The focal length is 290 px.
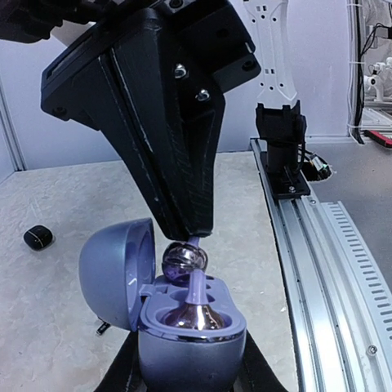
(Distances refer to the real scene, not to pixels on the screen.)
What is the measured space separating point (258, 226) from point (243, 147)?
1.304ft

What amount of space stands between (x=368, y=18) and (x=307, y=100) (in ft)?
0.93

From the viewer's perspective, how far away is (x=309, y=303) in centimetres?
29.1

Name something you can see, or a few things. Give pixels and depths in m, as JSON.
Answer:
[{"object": "black case", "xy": [38, 237], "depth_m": 0.423}, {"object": "metal rail", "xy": [314, 245], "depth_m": 0.371}, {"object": "lid", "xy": [116, 275], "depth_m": 0.075}]

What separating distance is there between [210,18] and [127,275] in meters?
0.10

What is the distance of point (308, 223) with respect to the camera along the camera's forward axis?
1.354 ft

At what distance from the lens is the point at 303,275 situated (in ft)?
1.08

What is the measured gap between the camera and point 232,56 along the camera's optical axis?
128mm

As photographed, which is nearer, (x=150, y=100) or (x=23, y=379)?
(x=150, y=100)

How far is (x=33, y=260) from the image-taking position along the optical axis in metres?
0.40

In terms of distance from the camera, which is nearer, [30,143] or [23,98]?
[23,98]

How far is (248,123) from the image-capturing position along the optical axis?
746mm

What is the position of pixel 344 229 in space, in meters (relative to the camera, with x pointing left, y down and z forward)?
(-0.222, 0.050, 0.390)

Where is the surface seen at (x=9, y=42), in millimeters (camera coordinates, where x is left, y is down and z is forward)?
(539, -452, 638)

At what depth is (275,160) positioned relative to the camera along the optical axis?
1.756ft

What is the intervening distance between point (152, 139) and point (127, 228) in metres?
0.03

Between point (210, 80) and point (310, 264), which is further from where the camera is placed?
point (310, 264)

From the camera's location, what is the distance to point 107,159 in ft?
2.67
